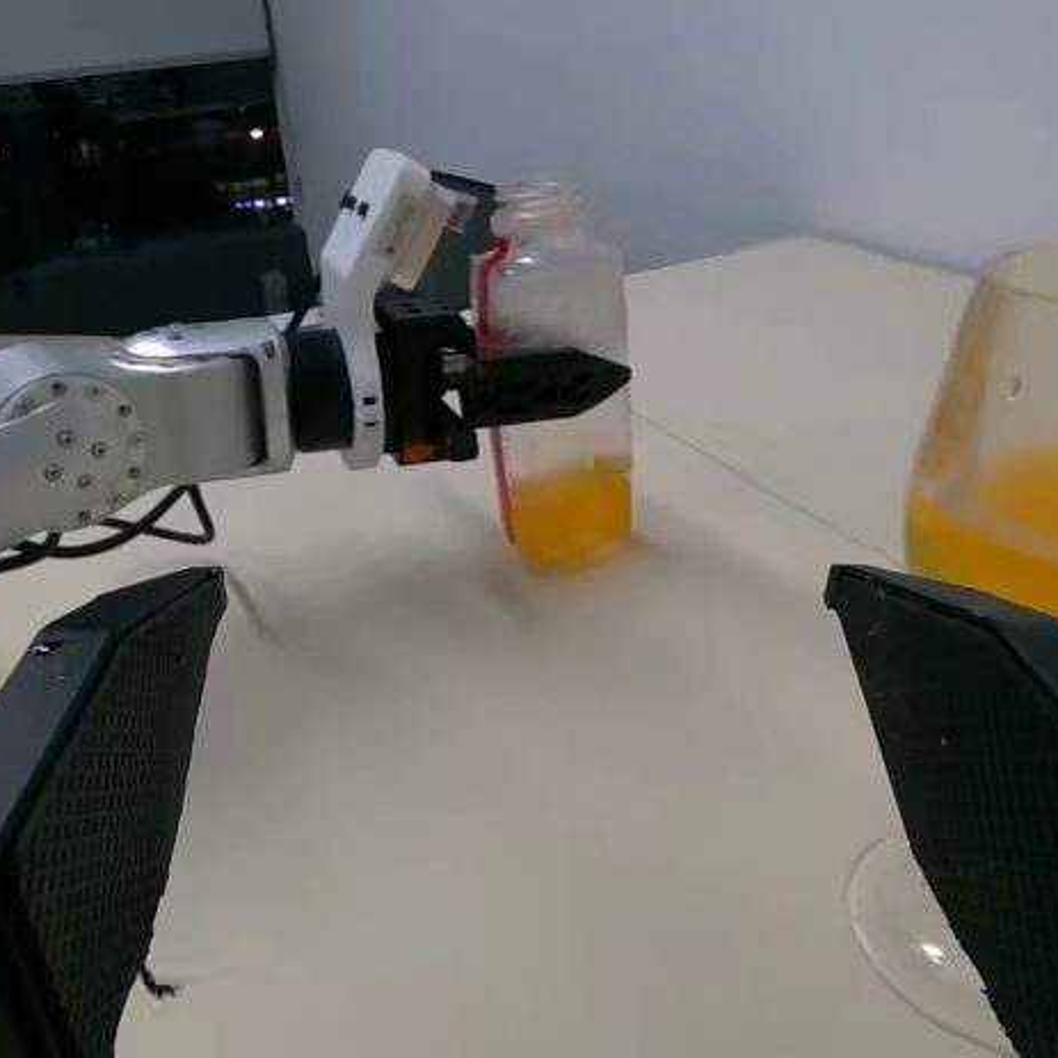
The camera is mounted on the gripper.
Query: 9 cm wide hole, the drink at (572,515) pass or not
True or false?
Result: true
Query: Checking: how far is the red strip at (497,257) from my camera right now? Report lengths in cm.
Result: 34.3 cm
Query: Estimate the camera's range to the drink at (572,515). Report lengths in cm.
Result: 38.9 cm
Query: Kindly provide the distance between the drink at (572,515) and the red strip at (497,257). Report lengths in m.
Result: 0.115 m
